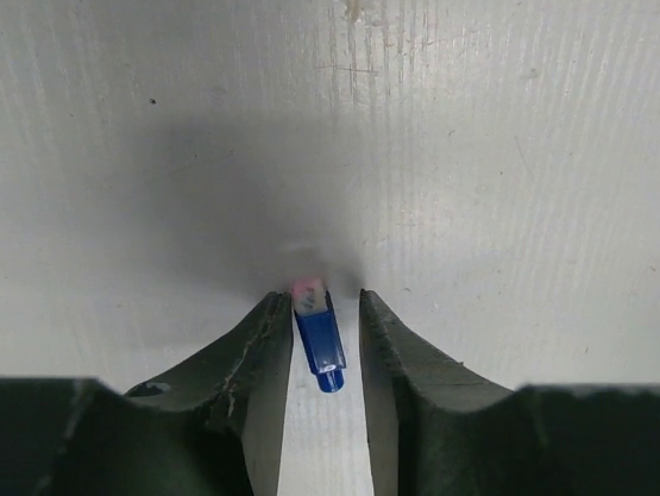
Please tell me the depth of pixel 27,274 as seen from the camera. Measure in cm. 13.7cm
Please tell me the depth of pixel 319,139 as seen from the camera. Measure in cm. 13.2cm
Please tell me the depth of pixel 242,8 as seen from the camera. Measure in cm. 11.6cm
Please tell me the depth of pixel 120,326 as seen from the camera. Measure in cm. 14.8cm
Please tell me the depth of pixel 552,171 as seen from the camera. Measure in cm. 14.5cm
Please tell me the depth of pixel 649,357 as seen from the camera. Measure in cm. 18.3cm
